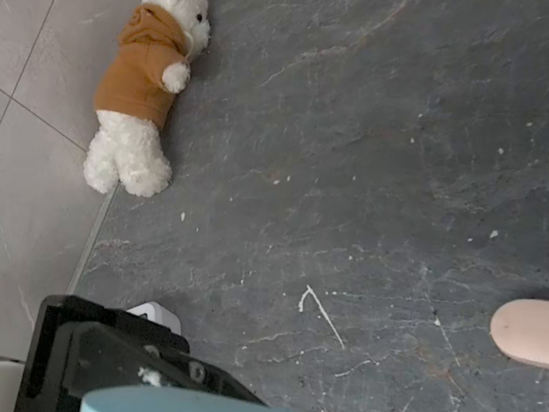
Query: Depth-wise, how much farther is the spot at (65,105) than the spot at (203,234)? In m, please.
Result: 0.123
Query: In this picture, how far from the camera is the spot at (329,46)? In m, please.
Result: 0.676
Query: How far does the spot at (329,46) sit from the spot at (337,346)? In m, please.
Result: 0.329
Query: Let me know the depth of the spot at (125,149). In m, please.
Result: 0.706
